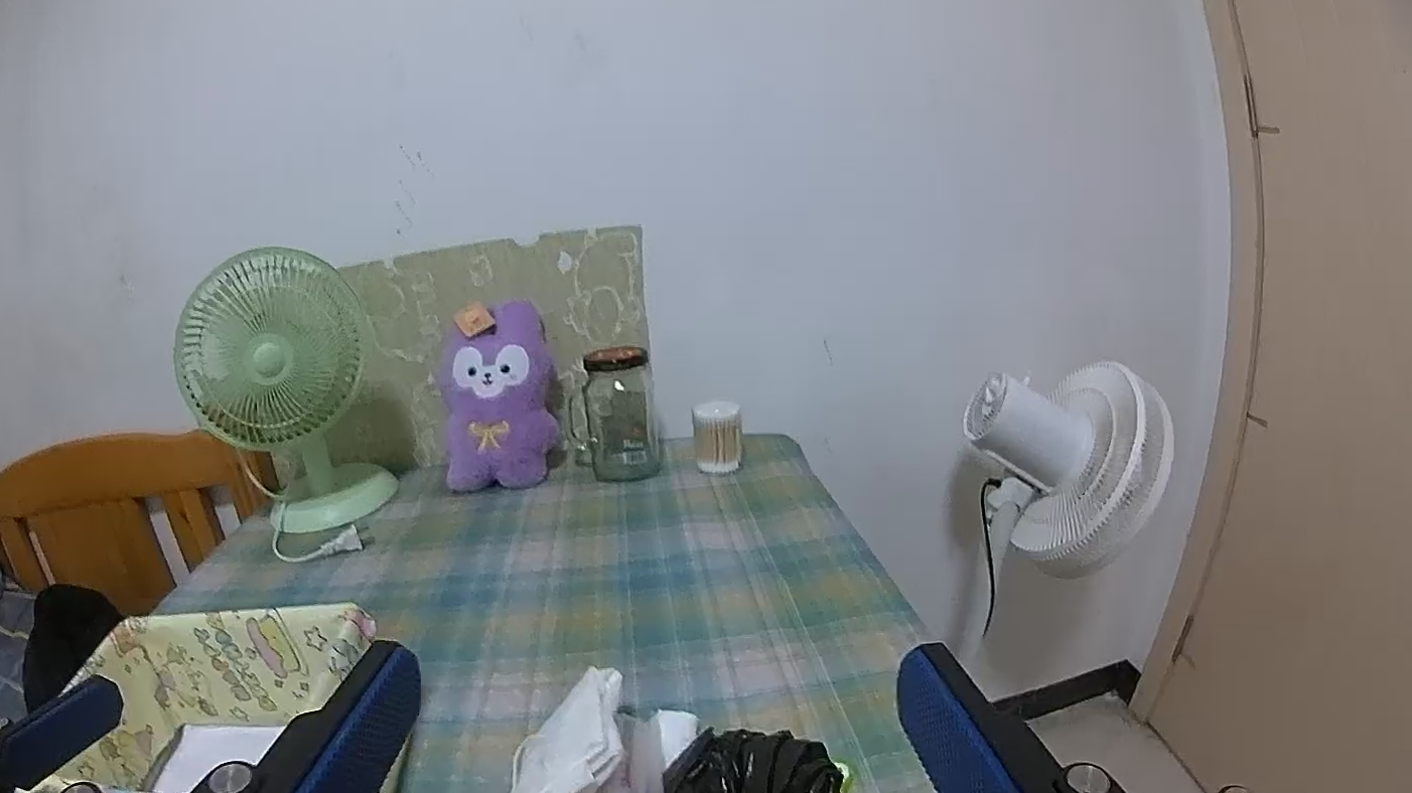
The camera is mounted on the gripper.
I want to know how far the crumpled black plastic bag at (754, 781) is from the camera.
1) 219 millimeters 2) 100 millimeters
1)
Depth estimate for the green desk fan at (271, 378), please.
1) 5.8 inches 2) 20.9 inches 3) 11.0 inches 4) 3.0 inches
2)
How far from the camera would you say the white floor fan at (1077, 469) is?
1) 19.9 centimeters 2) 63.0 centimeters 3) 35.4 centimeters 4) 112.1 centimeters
2)
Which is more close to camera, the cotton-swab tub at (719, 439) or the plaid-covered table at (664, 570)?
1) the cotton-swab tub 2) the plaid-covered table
2)
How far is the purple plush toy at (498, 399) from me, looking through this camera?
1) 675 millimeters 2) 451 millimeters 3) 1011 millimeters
1)
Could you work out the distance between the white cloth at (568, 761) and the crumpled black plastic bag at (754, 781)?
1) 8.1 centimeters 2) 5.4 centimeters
1)
